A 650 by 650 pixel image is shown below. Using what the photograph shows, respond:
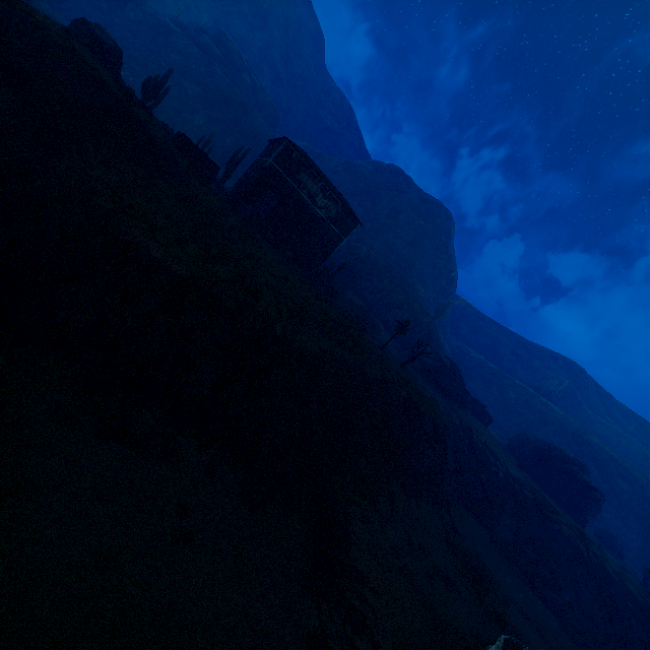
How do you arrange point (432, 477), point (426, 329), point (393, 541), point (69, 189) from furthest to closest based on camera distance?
point (426, 329) → point (432, 477) → point (393, 541) → point (69, 189)

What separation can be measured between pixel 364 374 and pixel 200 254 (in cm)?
1200

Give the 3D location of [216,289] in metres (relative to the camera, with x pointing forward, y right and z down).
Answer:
(15.24, -5.07, -1.64)

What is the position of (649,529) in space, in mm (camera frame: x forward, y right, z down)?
(46062, 45991, 29005)

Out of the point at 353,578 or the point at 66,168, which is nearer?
the point at 353,578

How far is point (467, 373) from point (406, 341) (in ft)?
112

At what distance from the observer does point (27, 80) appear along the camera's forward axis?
13.1m

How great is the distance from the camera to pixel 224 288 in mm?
15633

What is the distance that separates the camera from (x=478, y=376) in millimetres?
71750

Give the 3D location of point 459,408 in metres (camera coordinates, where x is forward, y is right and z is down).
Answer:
(35.78, 14.82, 9.22)

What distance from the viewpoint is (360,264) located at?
49.1m

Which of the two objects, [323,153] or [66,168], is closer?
[66,168]

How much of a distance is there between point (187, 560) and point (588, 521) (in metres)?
45.1

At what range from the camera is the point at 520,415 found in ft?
199

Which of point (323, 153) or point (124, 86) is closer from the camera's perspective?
point (124, 86)

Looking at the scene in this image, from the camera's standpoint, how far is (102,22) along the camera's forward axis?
153ft

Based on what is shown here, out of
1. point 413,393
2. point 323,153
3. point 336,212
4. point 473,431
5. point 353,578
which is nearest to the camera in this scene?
point 353,578

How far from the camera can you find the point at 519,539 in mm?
26406

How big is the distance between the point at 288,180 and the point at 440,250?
48.1m

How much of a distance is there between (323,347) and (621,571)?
110ft

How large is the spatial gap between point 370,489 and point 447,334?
63618mm

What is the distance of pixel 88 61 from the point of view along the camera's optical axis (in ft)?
53.1

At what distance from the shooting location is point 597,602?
24.4 metres
